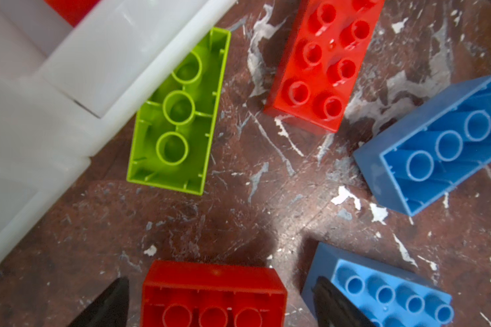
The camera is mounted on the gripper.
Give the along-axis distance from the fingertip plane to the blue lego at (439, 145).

0.035 m or so.

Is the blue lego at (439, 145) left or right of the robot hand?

Right!

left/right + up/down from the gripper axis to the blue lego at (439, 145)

It's 0.105 m to the right and 0.048 m up in the gripper's frame.

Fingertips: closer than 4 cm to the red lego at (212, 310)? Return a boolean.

true

